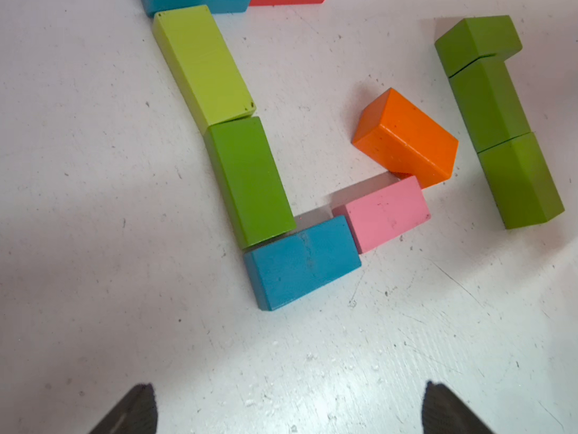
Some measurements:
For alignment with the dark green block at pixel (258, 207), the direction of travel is left.
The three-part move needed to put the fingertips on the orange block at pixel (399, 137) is 3 inches right, 1 inch up and 6 inches forward.
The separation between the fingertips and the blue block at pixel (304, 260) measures 4 inches.
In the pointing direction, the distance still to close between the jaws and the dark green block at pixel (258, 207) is 4 inches.
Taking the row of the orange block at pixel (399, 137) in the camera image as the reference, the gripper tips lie below it.
